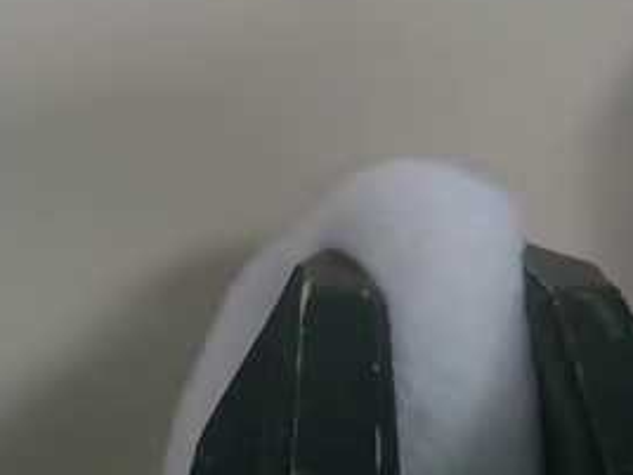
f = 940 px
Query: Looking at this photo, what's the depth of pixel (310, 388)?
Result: 6.9 centimetres
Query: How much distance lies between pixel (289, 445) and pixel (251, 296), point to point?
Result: 3.7 centimetres
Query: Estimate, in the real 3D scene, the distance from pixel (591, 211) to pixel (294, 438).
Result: 8.8 centimetres
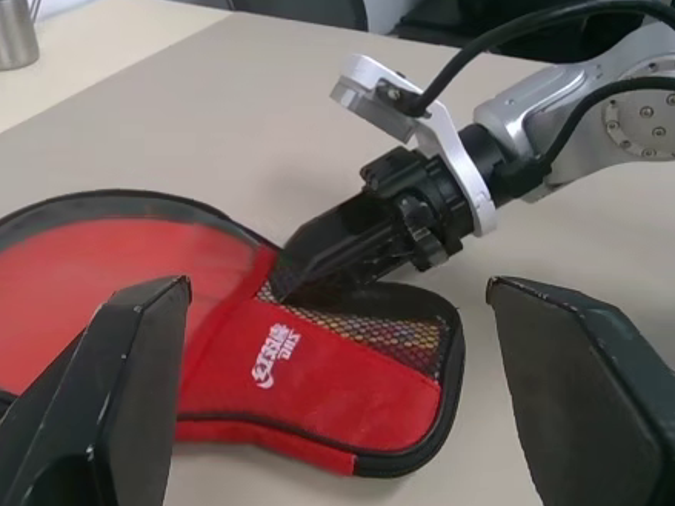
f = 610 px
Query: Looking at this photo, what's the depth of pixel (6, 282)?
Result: 31.5 centimetres
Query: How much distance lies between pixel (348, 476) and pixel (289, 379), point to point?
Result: 5.1 centimetres
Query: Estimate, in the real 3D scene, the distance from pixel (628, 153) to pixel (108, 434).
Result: 30.7 centimetres
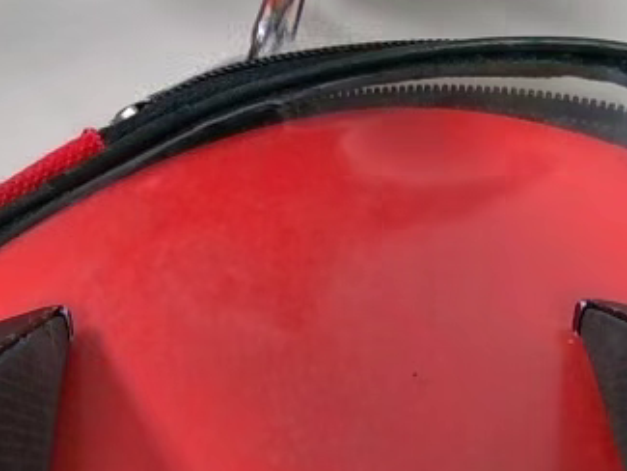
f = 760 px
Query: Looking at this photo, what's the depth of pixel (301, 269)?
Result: 11.2 centimetres
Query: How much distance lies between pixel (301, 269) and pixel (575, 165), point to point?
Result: 4.8 centimetres
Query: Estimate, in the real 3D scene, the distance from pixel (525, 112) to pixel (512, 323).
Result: 4.6 centimetres
